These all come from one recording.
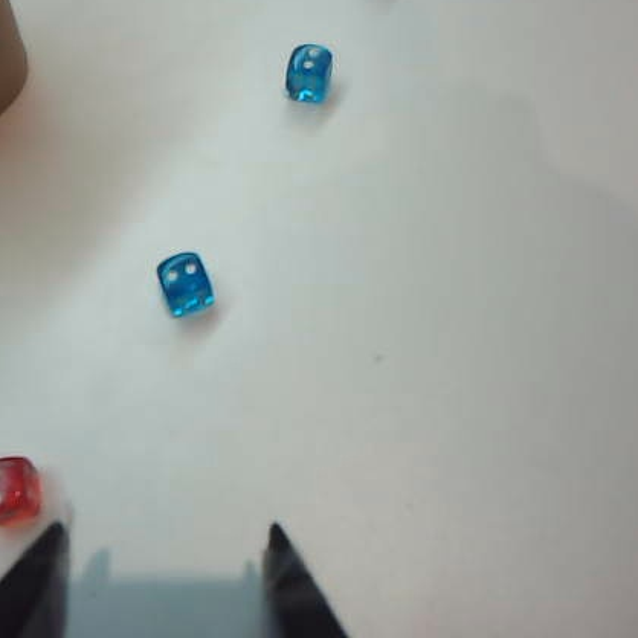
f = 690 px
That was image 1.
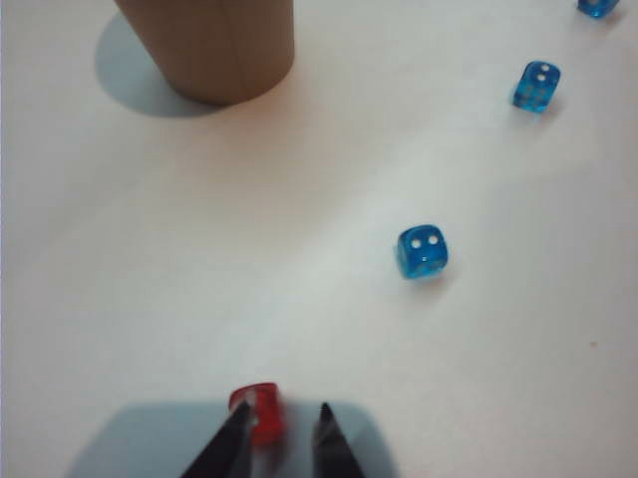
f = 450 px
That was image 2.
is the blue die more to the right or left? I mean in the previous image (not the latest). Left.
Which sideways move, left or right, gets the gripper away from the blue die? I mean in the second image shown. Left.
